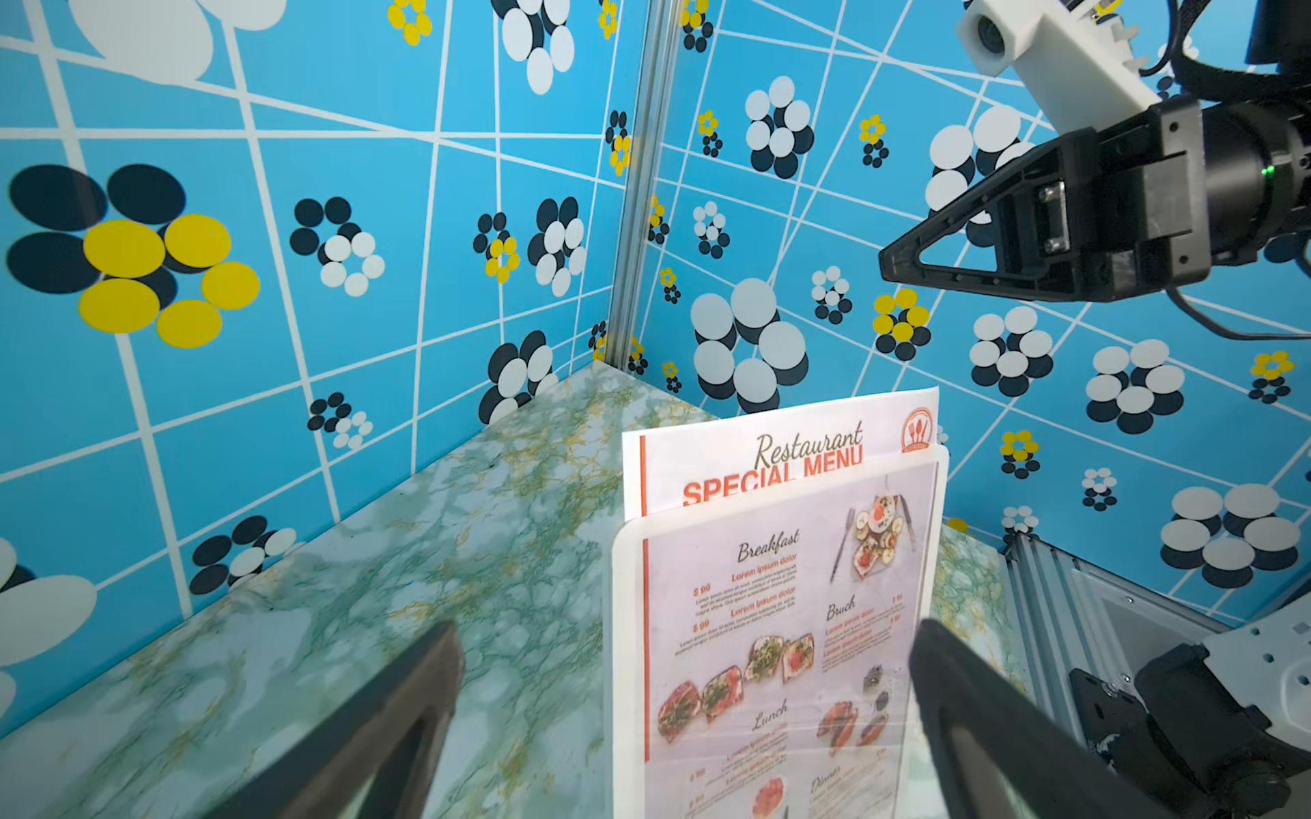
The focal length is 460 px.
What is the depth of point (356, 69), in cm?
34.6
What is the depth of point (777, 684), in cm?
24.1
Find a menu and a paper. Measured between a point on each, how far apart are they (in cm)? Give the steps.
Menu: pixel (771, 587), depth ≈ 22.6 cm
Paper: pixel (689, 465), depth ≈ 19.0 cm
Difference in the image plane ≈ 7.5 cm
Depth difference = 22.6 - 19.0 = 3.6 cm
Total distance = √(difference in the image plane² + depth difference²) = √(7.5² + 3.6²) = 8.3 cm
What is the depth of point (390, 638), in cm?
39.9
